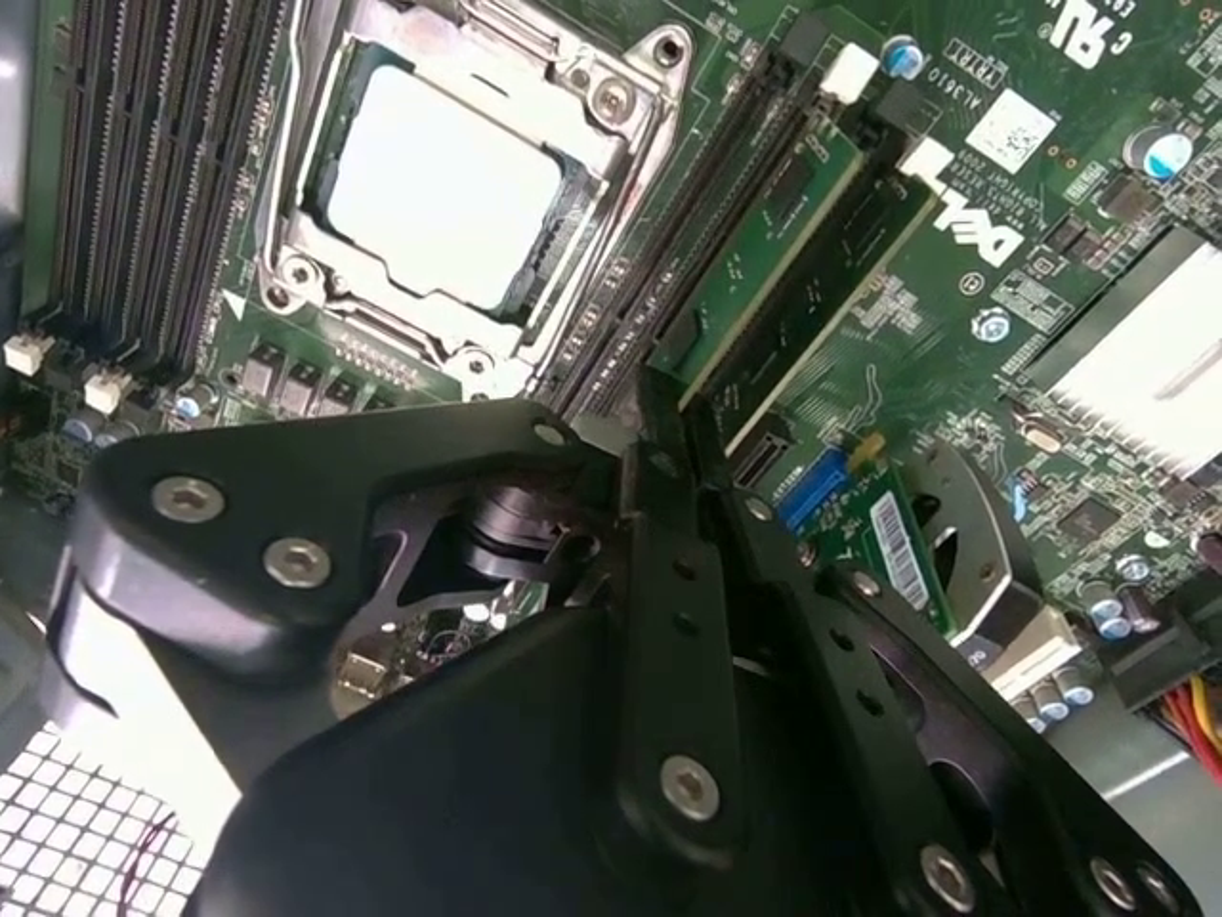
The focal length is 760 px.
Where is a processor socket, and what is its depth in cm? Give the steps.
Location: (482, 151)
Opposite edges: (299, 153), (626, 222)
Size in pixels = sqrt((626 - 299)^2 + (222 - 153)^2) = 334 px
True size ≈ 7.2 cm
Distance = focal length * true size / size in pixels = 760 * 7.2 / 334 = 16.4 cm
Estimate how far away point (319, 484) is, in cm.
8.4
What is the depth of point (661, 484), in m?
0.13
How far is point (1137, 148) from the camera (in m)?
0.15
